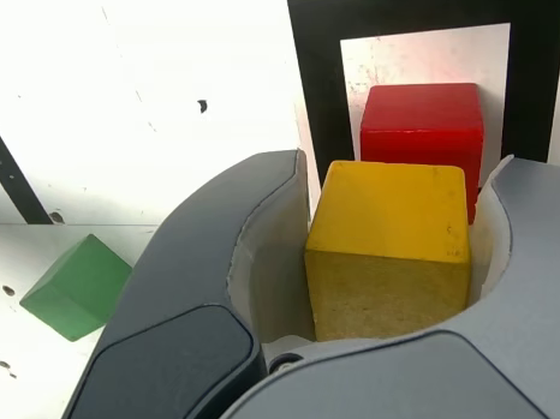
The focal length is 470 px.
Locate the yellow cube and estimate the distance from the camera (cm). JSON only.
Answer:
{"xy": [388, 247], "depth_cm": 10.7}

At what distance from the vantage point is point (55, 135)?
0.805 feet

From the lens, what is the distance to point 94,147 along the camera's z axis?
243 mm

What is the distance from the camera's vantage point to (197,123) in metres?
0.22

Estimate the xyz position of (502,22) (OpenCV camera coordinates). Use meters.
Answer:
(0.079, -0.066, 0.160)

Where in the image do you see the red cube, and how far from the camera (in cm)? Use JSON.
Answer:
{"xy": [421, 124], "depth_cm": 15.3}

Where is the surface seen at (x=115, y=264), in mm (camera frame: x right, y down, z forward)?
(-98, 33, 288)

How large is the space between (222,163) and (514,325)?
0.18m

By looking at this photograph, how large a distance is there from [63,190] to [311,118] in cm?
15.4

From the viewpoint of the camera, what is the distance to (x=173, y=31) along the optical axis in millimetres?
194

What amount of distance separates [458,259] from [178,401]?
0.218 ft

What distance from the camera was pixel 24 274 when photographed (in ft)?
1.08

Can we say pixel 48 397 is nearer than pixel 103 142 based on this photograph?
No

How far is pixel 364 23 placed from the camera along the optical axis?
0.17m

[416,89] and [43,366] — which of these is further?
[43,366]

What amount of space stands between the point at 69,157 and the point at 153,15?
100mm

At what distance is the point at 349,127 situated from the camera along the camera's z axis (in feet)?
0.66

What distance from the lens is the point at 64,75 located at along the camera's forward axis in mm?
221

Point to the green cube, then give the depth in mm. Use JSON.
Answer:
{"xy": [77, 287], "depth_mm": 266}

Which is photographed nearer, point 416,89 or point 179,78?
point 416,89
